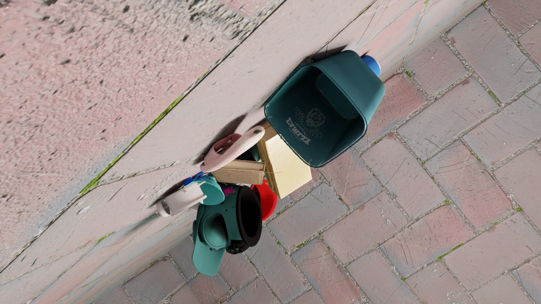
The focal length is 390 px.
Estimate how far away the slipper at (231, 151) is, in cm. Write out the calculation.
Edges: (200, 169), (263, 127)
Real size across the view ≈ 17.8 cm
Size in pixels = sqrt((263 - 200)^2 + (169 - 127)^2) = 76 px
Distance = focal length * real size / size in pixels = 390 * 17.8 / 76 = 91.3 cm
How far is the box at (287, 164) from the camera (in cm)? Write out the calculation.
Edges: (261, 124), (312, 179)
Real size across the view ≈ 21.8 cm
Size in pixels = sqrt((312 - 261)^2 + (179 - 124)^2) = 75 px
Distance = focal length * real size / size in pixels = 390 * 21.8 / 75 = 113.4 cm
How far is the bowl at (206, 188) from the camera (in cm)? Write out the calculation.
Edges: (190, 177), (219, 204)
Real size across the view ≈ 11.4 cm
Size in pixels = sqrt((219 - 190)^2 + (204 - 177)^2) = 40 px
Distance = focal length * real size / size in pixels = 390 * 11.4 / 40 = 111.2 cm
